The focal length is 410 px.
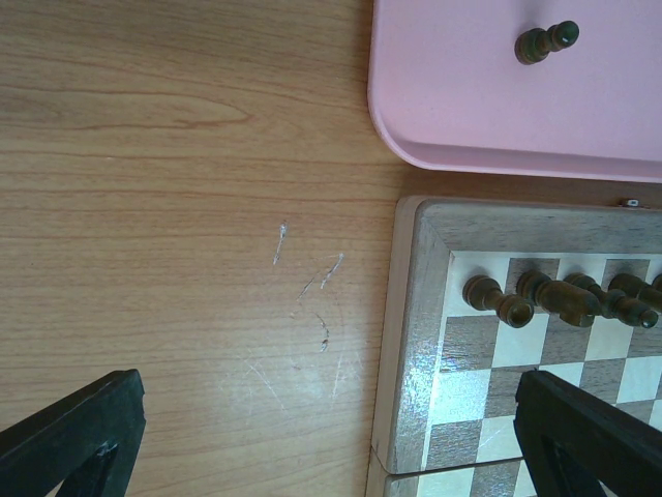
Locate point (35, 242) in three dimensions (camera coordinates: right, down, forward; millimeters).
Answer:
(-122, -3, 167)

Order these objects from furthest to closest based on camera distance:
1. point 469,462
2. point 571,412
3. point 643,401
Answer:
point 643,401 → point 469,462 → point 571,412

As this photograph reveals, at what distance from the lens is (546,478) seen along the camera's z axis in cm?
8.2

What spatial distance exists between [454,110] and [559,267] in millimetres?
97

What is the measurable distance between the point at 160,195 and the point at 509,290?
0.172 m

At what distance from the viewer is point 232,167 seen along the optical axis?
0.180 meters

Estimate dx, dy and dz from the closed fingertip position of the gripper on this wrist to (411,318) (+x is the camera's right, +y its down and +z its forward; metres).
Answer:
(0.039, -0.002, 0.097)

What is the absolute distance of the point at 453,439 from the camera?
215mm

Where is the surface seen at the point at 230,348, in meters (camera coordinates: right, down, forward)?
(-0.048, 0.048, 0.199)

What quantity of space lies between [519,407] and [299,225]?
12.6 centimetres

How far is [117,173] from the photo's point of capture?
0.555ft

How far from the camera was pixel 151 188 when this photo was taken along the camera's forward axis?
174mm

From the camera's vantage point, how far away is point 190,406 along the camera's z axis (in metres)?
0.201

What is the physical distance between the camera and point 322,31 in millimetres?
176

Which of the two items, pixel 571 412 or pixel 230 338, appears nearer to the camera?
pixel 571 412

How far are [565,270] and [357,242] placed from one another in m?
0.110

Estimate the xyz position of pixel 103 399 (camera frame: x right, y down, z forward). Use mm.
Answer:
(-44, 29, 79)

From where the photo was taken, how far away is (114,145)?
0.546 ft

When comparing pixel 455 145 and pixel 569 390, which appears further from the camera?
pixel 455 145

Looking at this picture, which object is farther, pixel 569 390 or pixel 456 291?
pixel 456 291

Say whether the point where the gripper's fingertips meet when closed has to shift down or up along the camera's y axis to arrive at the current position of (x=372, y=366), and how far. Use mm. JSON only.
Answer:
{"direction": "down", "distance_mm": 29}

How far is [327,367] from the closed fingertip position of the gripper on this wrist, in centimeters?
12.3

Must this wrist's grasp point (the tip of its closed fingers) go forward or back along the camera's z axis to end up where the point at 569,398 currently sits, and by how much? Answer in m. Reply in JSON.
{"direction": "back", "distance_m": 0.020}

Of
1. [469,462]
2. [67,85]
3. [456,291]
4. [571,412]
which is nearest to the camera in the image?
[571,412]

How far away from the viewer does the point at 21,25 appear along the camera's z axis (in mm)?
150

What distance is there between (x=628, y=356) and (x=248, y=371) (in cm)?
21.8

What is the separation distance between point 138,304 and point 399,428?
14.1 centimetres
